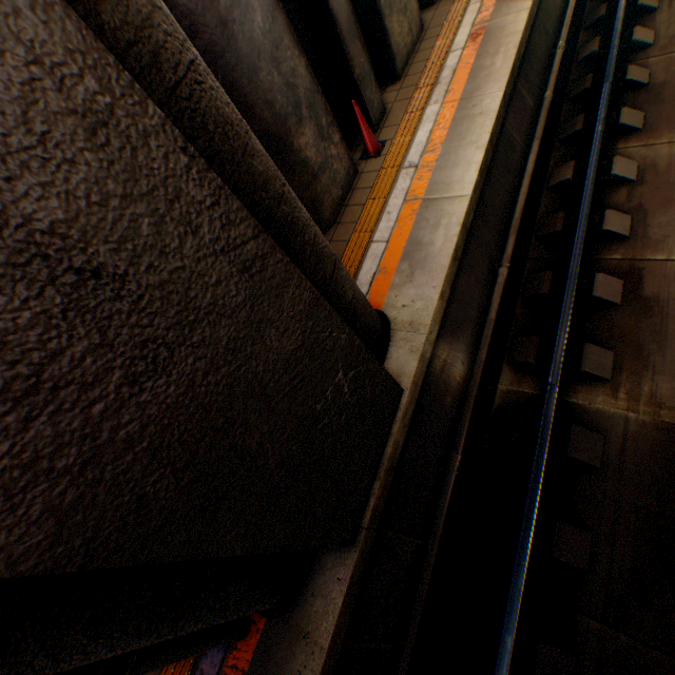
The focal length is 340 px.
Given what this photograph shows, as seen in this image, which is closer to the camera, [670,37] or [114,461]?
[114,461]

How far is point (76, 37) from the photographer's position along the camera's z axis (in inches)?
37.6

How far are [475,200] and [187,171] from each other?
4212 mm

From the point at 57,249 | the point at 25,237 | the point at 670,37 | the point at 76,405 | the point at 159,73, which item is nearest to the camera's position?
the point at 25,237

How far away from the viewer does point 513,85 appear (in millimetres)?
5520

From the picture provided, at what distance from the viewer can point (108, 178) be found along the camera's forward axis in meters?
1.07

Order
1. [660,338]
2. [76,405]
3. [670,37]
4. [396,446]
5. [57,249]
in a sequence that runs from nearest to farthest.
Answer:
[57,249], [76,405], [396,446], [660,338], [670,37]

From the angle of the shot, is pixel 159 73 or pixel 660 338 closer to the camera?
pixel 159 73

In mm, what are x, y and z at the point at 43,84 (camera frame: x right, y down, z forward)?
(-795, -684, 914)

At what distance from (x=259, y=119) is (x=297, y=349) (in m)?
3.18

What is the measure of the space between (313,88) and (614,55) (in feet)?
16.4

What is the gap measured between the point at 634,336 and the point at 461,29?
6098mm

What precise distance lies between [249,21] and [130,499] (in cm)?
444

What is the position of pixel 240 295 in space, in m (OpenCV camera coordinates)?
(-0.45, -0.19, 1.57)

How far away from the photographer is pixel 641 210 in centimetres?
448

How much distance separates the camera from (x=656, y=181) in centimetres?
457

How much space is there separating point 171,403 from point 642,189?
6.25 meters

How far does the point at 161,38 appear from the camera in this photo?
1500mm

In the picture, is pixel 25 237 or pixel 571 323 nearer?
pixel 25 237

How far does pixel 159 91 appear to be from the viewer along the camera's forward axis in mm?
1508

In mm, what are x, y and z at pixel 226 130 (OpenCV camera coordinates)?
(-601, -1120, 1824)

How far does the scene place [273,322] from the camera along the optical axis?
1778 mm

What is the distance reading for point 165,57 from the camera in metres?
1.52
